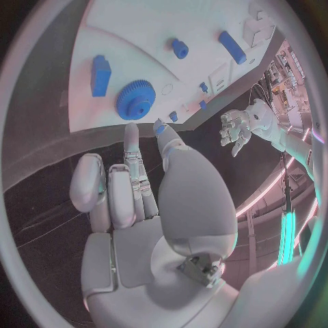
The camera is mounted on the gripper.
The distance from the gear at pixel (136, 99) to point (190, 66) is 89 millimeters.
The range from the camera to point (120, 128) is 175 millimeters.
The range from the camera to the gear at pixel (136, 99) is 106 millimeters.
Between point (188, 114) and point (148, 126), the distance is 169 millimeters.
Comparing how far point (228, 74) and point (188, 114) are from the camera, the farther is point (188, 114).
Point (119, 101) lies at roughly 102 millimeters from the camera.
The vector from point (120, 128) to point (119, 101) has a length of 79 millimeters.
